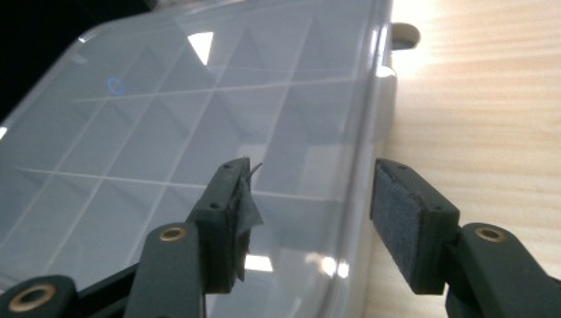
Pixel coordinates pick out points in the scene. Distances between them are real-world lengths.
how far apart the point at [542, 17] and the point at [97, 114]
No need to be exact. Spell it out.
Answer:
Thirty-seven centimetres
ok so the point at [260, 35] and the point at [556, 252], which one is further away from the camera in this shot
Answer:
The point at [260, 35]
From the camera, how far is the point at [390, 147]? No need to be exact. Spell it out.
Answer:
Twenty-two centimetres
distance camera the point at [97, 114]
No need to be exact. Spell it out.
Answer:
Twenty-six centimetres
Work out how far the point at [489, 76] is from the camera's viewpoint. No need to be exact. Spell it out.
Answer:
Twenty-two centimetres
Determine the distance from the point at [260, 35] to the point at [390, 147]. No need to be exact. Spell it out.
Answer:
Thirteen centimetres
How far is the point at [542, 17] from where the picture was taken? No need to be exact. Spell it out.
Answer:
Twenty-four centimetres
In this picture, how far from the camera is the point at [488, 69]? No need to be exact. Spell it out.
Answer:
Twenty-three centimetres
